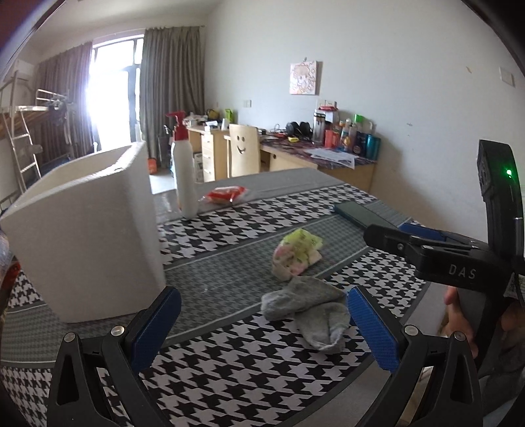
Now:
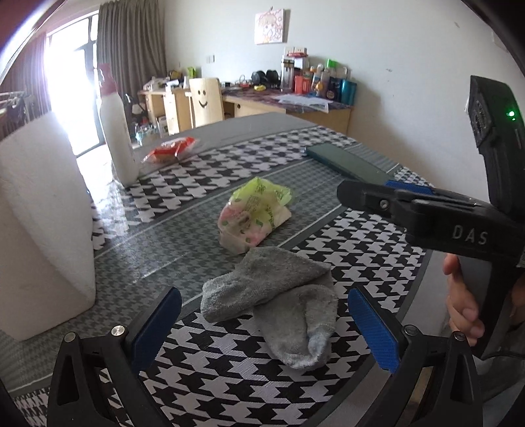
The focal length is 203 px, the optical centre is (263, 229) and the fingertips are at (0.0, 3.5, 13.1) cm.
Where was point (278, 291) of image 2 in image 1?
[312, 303]
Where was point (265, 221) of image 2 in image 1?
[303, 260]
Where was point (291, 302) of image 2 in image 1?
[319, 312]
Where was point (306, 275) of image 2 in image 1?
[331, 296]
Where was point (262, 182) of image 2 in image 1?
[303, 232]
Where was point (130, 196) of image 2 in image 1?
[192, 228]
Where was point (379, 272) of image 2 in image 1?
[382, 299]
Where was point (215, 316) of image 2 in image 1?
[272, 315]
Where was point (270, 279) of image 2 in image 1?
[307, 296]
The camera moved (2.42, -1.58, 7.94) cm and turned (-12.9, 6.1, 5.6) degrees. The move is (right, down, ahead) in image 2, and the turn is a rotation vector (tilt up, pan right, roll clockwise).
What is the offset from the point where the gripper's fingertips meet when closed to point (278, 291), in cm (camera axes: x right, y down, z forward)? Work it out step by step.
Match in image 1: (312, 303)
Lens distortion: too large to triangulate
Estimated depth: about 13.9 cm
Right of the camera: about 1.1 cm
Down from the camera: about 4.4 cm
From the fingertips = (right, down, depth) - fingertips = (1.1, 4.4, 13.9) - (0.0, 3.5, 13.1) = (1.1, 0.9, 0.8) cm
Would closing now pinch that exact spot? maybe
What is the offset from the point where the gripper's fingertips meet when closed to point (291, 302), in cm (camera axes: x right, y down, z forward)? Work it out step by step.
Match in image 1: (319, 312)
Lens distortion: too large to triangulate
Estimated depth: about 13.7 cm
Right of the camera: about 1.9 cm
Down from the camera: about 5.2 cm
From the fingertips = (right, down, depth) - fingertips = (1.9, 5.2, 13.7) - (0.0, 3.5, 13.1) = (1.9, 1.7, 0.6) cm
Would closing now pinch that exact spot? no
